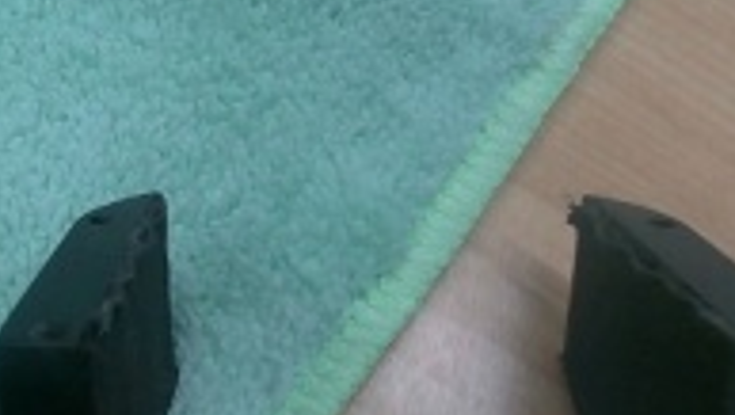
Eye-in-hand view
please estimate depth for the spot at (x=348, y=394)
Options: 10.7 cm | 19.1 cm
10.7 cm
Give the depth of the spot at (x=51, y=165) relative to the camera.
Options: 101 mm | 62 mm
101 mm
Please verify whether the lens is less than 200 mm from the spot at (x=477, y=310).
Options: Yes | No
Yes
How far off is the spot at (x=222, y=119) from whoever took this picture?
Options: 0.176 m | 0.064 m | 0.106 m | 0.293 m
0.106 m
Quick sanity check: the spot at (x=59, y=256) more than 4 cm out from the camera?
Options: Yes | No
Yes
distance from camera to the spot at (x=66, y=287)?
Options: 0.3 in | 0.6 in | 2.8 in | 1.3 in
2.8 in
